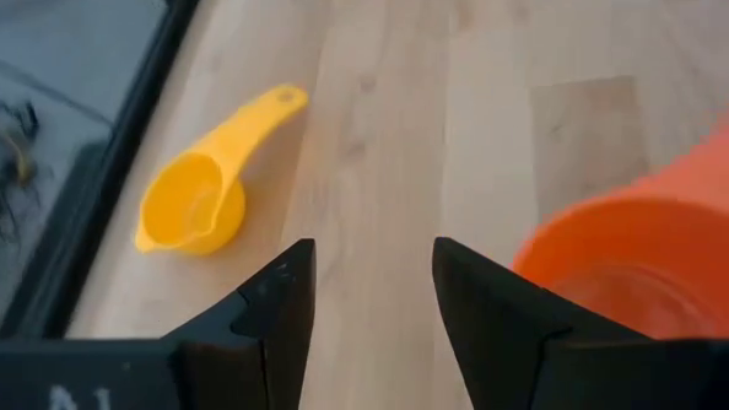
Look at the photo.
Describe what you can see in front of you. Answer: A light wooden surface fills most of the view, with a small yellow scoop-like cup with a handle on the left and a larger orange one partly cut off on the right. Two black gripper fingers reach in from the bottom. Along the left side there is a dark edge, with a grey area and some thin wire-like things beyond it.
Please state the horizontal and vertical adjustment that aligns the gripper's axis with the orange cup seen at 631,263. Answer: Right 4.4 inches / down 1.1 inches.
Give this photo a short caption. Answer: Two measuring cups on a wooden tabletop
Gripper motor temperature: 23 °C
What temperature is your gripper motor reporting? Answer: My gripper motor is reporting 23 °C.
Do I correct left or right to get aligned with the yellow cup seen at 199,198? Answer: Left.
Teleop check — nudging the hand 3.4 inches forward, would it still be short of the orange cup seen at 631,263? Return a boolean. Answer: False
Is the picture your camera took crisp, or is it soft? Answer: It is rather soft, with blurry edges and little fine detail in the wood grain.
